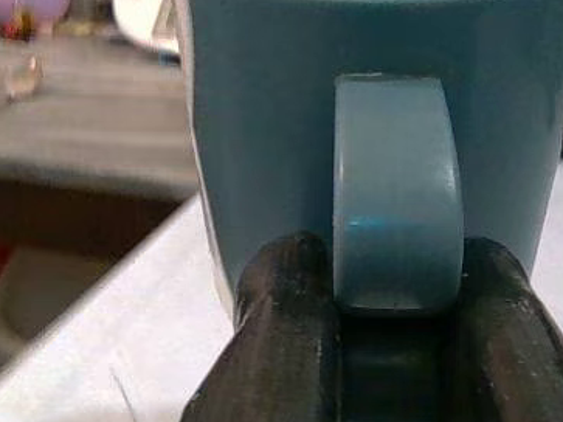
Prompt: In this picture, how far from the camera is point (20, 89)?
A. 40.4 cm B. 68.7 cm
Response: B

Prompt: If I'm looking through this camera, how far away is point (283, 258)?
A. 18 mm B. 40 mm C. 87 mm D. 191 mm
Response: C

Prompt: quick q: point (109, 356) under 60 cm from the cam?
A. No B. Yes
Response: B

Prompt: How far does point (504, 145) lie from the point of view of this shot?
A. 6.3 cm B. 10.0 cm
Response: B

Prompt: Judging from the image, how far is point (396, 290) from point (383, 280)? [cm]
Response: 0.2 cm

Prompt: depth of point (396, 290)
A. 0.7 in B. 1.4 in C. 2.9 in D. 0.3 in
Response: C

